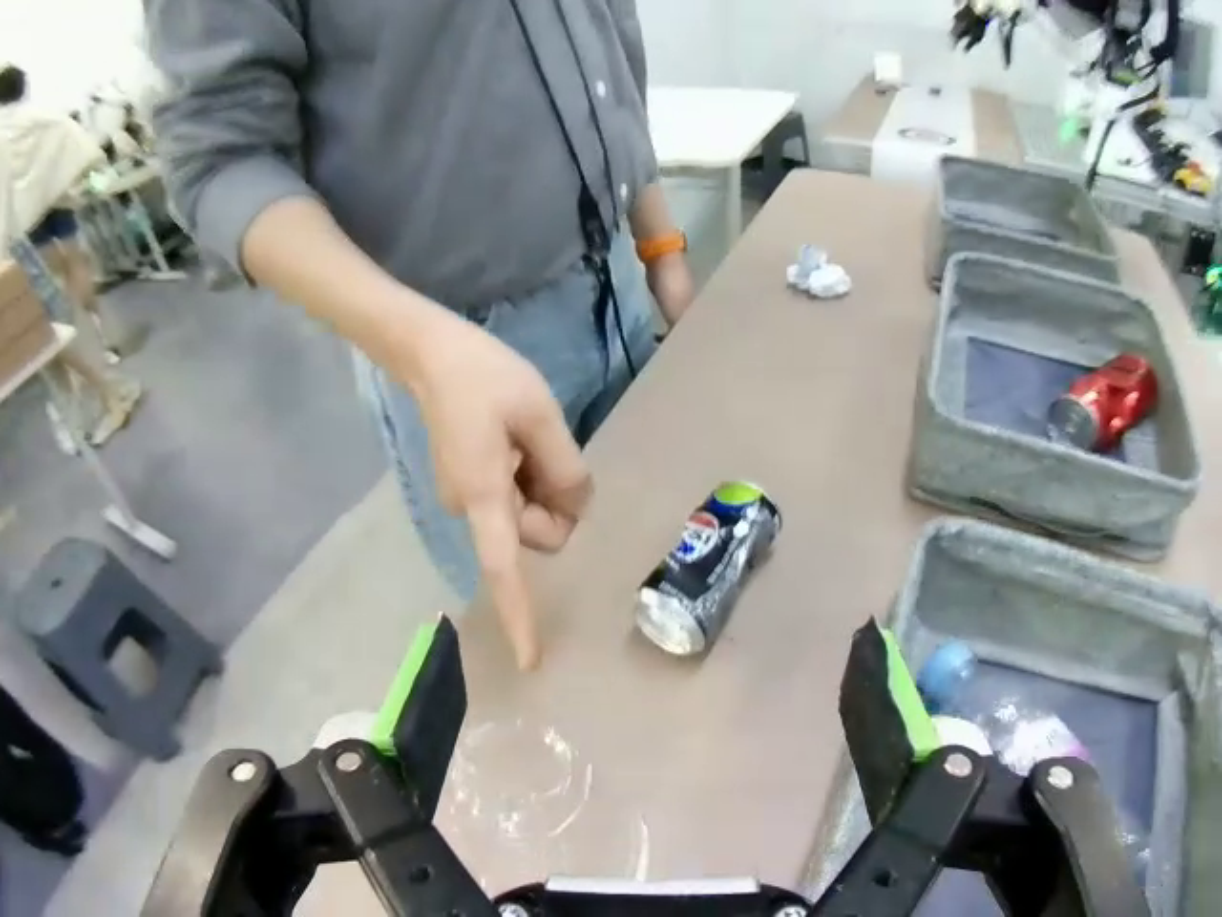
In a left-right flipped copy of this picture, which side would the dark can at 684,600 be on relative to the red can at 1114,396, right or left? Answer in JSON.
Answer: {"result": "right"}
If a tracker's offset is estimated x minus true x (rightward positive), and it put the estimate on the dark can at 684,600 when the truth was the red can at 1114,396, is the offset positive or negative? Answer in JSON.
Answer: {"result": "negative"}
